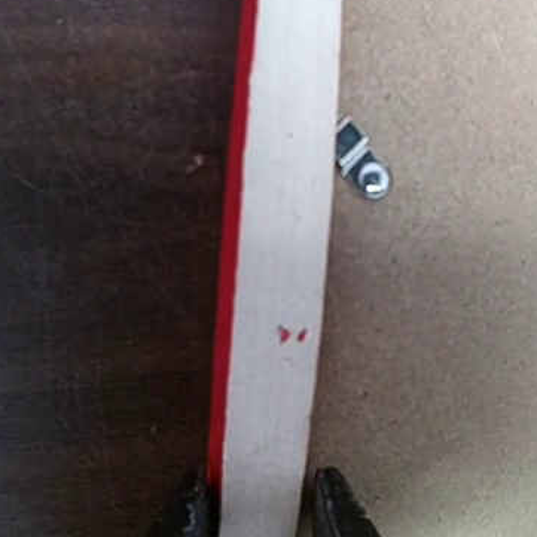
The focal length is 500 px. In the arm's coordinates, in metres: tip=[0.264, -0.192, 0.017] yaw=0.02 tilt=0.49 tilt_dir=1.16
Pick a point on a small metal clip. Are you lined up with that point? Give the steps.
Small metal clip: at (362, 170)
Spot straight below the gripper: (263, 490)
Error right in the picture ≈ 0.017 m
Error up in the picture ≈ 0.065 m
Picture right, in the arm's axes = (cos(yaw), sin(yaw)) = (cos(0.02), sin(0.02)) = (1.000, 0.020)
Picture up, in the arm's axes = (-sin(yaw), cos(yaw)) = (-0.020, 1.000)
Move = error right × picture right + error up × picture up = 0.017 × (1.000, 0.020) + 0.065 × (-0.020, 1.000) = (0.016, 0.065) m
Goal = tip + move = (0.264, -0.192) + (0.016, 0.065) = (0.280, -0.127) m
Distance to move = √(0.016² + 0.065²) = 0.067 m
Lined up (within 0.02 m)? 0.067 ≥ 0.02, so no
